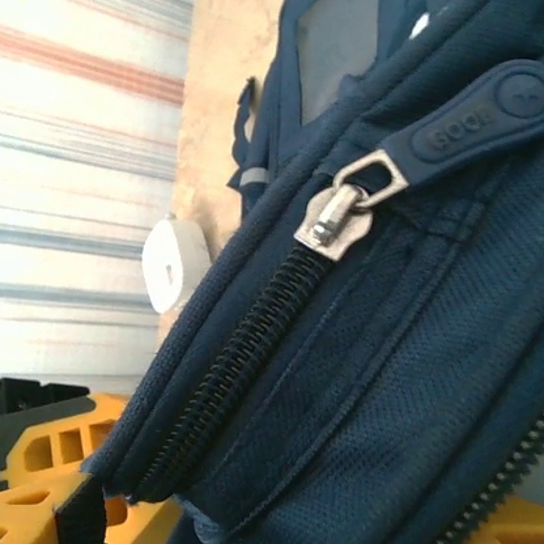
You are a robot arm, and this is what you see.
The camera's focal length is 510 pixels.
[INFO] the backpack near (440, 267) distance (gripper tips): 54 mm
